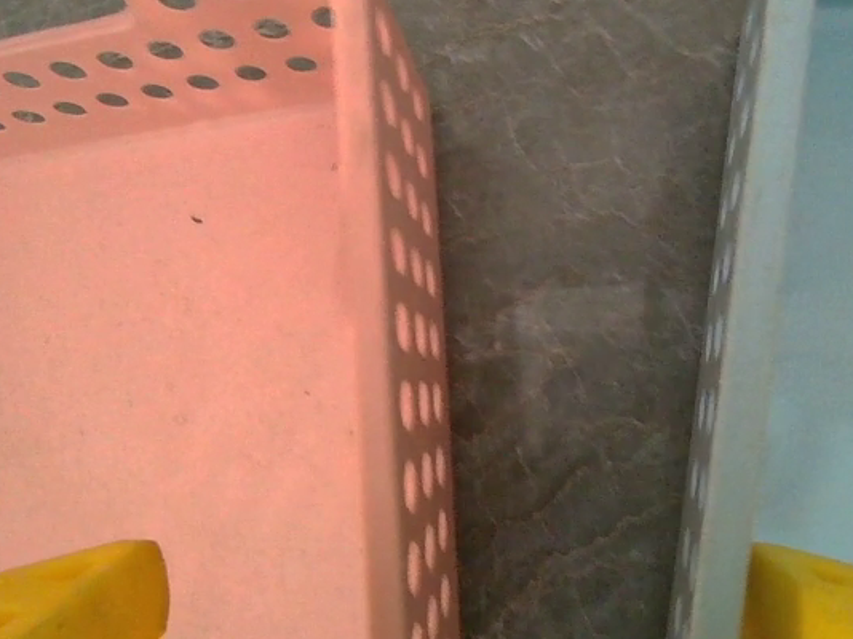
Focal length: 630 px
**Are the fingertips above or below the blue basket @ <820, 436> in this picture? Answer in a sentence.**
The fingertips appear below the blue basket @ <820, 436> in the picture.

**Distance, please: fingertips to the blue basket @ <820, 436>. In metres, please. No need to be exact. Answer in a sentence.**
The gap between the jaw tips and the blue basket @ <820, 436> is about 0.10 m.

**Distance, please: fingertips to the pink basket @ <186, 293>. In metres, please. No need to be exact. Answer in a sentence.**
The gap between the jaw tips and the pink basket @ <186, 293> is about 0.13 m.

